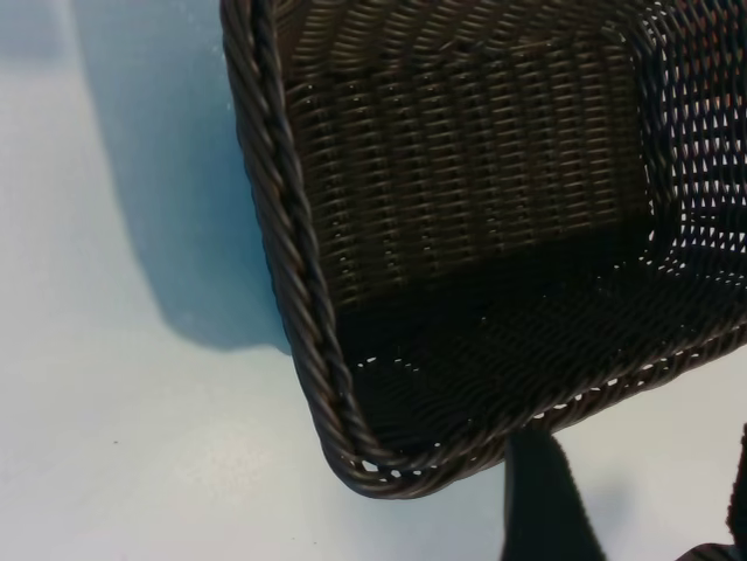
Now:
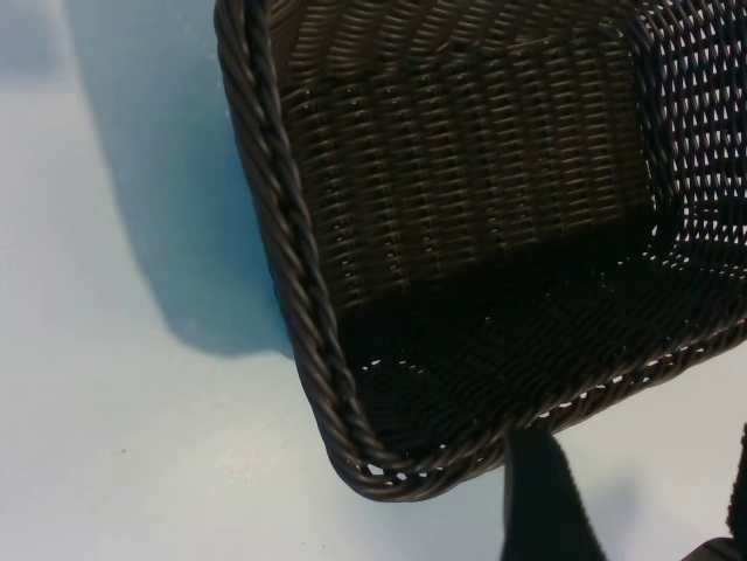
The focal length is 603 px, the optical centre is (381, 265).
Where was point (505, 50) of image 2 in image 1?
[509, 51]
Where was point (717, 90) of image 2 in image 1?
[717, 97]
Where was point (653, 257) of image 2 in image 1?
[649, 262]
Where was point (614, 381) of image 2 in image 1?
[609, 384]
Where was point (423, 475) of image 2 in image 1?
[417, 472]
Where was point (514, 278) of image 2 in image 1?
[511, 279]
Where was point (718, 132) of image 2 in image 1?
[717, 139]
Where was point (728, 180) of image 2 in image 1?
[726, 187]
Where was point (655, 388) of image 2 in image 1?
[649, 392]
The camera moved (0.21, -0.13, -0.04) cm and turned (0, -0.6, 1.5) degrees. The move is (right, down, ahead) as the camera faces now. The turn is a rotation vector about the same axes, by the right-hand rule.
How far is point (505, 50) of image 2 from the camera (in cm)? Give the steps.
In image 1: (509, 51)
Lens distortion: small
Corrected for the turn = (509, 51) rotated by (0, 0.6, -1.5) degrees = (510, 47)
Shift in x = 510 - 505 = 5 px, too small to triangulate
Estimated depth ~ 32.4 cm
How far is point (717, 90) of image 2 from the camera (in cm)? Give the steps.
In image 1: (717, 97)
Lens distortion: small
Corrected for the turn = (717, 97) rotated by (0, 0.6, -1.5) degrees = (721, 87)
Shift in x = 721 - 717 = 4 px, too small to triangulate
Estimated depth ~ 33.9 cm
